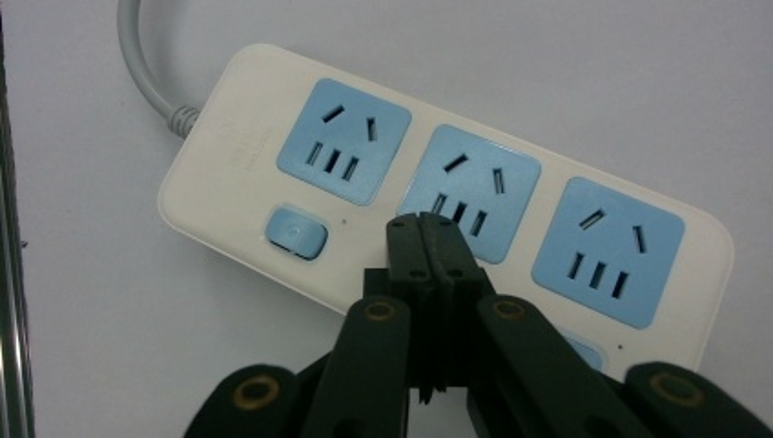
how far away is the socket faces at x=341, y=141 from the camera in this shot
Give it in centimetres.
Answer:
12.4cm, roughly.
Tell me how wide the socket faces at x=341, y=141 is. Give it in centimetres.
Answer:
roughly 3.3cm
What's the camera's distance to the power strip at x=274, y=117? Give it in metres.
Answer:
About 0.128m from the camera.
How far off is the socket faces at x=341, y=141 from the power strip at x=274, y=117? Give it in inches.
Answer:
Estimated: 1.0in.
